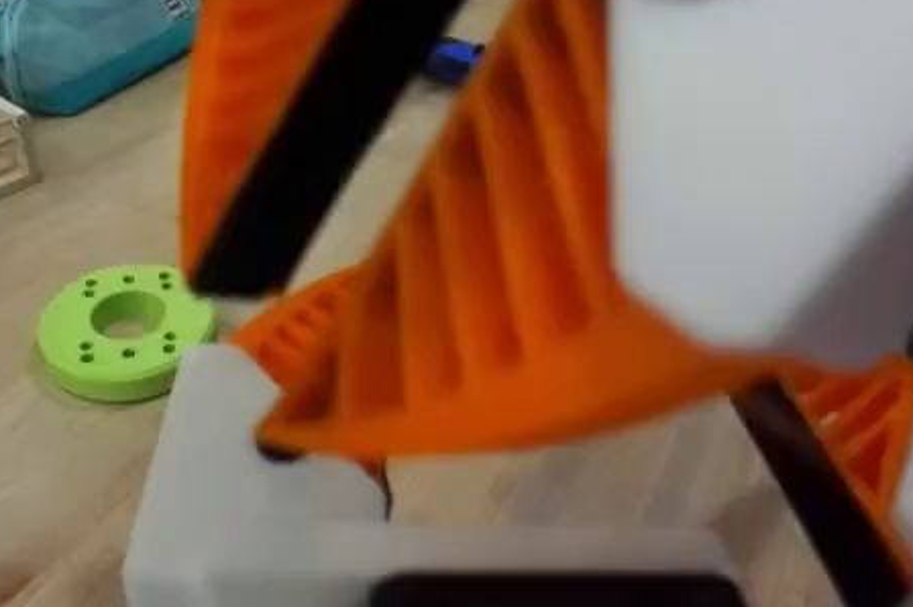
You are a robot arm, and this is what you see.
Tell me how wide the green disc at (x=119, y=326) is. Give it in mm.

86 millimeters.

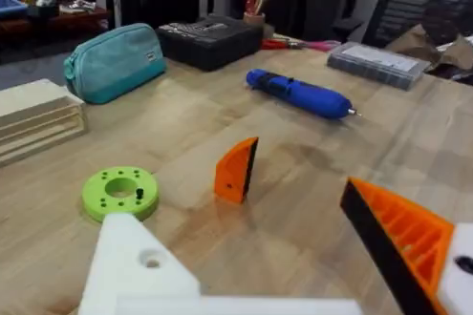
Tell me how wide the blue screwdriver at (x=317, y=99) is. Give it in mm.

44 millimeters.

